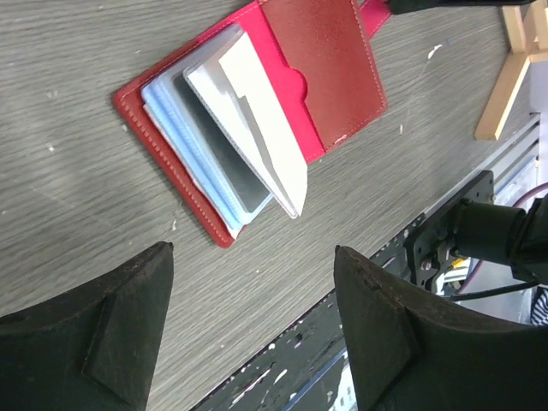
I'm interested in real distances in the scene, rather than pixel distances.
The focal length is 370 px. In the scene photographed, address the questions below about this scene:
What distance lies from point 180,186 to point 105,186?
3.8 centimetres

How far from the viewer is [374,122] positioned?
0.31 metres

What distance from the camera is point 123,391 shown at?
9.3 cm

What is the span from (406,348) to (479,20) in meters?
0.45

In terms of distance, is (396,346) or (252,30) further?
(252,30)

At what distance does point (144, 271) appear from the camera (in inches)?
4.32

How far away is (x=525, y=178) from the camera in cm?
59.1

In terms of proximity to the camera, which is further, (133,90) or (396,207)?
(396,207)

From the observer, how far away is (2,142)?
0.14m

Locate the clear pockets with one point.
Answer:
[195,146]

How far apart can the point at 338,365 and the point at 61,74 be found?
0.29 m

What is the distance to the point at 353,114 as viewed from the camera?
261 mm

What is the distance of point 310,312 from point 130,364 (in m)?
0.21

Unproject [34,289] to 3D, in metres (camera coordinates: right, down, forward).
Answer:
(-0.107, 0.038, 0.160)

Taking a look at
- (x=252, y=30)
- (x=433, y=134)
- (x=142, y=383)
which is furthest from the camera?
(x=433, y=134)

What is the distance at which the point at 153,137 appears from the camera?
0.18 meters

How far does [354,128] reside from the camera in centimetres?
26.6

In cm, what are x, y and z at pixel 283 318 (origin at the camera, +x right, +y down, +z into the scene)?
(0.7, 8.4, 27.2)

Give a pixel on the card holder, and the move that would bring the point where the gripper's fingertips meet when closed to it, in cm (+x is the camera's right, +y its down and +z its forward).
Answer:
[324, 60], offset (4.0, -11.0, 8.6)
